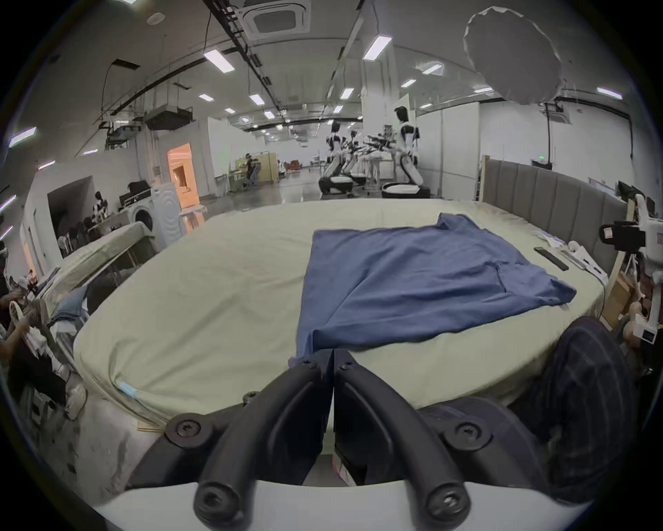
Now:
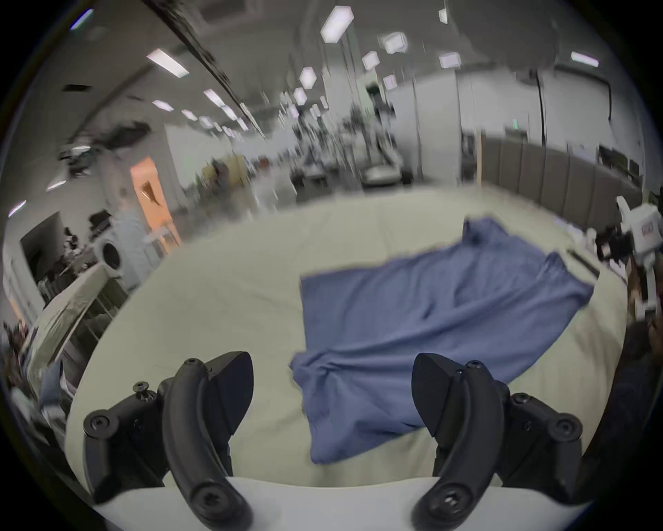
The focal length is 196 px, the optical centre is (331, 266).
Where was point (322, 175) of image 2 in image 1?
[348, 184]
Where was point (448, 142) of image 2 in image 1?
[467, 168]
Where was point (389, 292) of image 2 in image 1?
[369, 244]
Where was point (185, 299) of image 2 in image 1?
[229, 239]
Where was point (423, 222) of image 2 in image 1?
[412, 218]
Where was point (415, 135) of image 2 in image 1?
[439, 159]
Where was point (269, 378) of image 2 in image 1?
[285, 267]
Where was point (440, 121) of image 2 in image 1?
[462, 147]
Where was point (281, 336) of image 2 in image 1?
[296, 254]
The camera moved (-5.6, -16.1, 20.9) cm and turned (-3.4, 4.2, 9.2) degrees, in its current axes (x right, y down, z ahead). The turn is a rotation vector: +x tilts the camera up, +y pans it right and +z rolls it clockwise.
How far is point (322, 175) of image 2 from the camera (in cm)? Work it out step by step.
Same point in image 1: (348, 184)
Lens distortion: small
Without the rotation = (348, 184) rotated by (3.4, -4.2, -9.2) degrees = (319, 170)
Shift in y = 170 − 175 = -5 px, too small to triangulate
Depth by eye ≈ 355.8 cm
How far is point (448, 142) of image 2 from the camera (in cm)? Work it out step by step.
Same point in image 1: (467, 168)
Lens distortion: too large to triangulate
Depth by eye ≈ 220.1 cm
